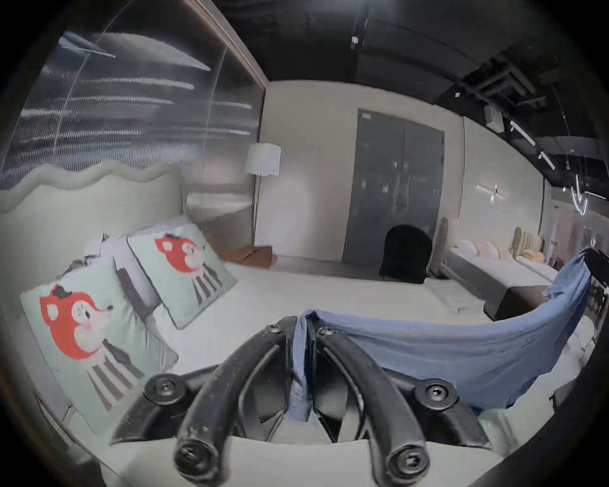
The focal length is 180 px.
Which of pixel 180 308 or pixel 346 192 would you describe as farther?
pixel 346 192

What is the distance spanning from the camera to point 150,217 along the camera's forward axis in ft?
2.46

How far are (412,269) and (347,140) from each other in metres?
1.84

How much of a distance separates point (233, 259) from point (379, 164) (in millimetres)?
2203

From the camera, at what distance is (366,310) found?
2.447 ft

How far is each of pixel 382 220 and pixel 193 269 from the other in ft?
8.00

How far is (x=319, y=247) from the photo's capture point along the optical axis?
2635 mm

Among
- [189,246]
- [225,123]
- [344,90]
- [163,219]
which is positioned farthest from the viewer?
[344,90]

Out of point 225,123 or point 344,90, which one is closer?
point 225,123

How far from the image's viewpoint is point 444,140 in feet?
6.41

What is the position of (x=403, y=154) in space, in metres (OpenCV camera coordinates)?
(1.417, -1.272, 2.139)

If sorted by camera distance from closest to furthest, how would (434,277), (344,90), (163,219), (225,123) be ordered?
(163,219), (225,123), (344,90), (434,277)

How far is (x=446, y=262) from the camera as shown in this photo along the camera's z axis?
2.14 metres

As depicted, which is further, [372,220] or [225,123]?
[372,220]

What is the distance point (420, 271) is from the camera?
148.1 cm

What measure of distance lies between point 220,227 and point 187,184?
67.2 centimetres

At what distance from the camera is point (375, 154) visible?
86.65 inches

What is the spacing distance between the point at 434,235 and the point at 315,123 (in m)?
2.47

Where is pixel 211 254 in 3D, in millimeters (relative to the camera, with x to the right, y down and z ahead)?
(-451, 55, 794)

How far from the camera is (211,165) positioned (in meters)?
1.41

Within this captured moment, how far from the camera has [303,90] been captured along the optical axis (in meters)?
2.03

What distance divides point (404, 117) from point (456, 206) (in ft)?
5.27

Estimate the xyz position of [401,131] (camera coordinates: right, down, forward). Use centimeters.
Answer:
(138.6, -161.6, 204.3)
